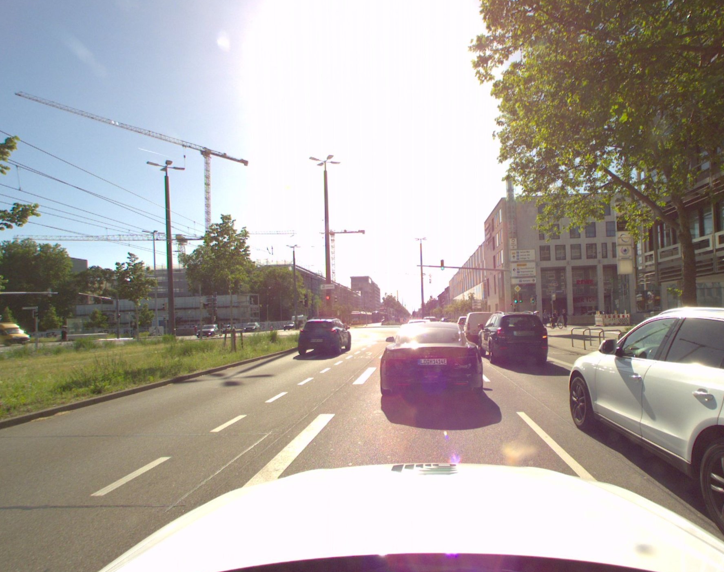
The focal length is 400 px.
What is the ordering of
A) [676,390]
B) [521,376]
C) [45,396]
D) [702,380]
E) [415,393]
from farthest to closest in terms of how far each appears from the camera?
[521,376] > [45,396] > [415,393] > [676,390] > [702,380]

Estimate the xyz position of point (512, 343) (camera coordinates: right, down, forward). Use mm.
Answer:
(4692, 1765, 11645)

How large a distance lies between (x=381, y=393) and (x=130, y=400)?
16.1 ft

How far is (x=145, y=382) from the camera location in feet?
33.0

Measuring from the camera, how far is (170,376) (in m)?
10.8

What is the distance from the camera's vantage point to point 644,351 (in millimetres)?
3970

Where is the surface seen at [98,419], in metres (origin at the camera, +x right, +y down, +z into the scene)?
(-4.15, 2.14, 6.90)

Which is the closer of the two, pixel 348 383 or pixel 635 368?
pixel 635 368

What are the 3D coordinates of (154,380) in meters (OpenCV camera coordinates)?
(-4.92, 2.28, 10.25)

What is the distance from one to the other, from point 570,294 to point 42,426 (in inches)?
2655

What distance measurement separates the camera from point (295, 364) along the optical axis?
537 inches

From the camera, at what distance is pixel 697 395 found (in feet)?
8.62

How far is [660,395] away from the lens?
310 centimetres

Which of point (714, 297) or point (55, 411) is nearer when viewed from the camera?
point (55, 411)

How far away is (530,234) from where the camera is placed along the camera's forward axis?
6353 centimetres

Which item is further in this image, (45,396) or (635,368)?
(45,396)

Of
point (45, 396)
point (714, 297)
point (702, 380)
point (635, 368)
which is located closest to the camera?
point (702, 380)

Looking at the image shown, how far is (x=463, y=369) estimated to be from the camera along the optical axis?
668 centimetres

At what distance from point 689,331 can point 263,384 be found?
8511mm

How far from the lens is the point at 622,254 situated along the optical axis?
85.2 ft

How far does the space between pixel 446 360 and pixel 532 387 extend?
255 centimetres

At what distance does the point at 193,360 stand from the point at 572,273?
6233cm

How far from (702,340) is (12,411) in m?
9.59
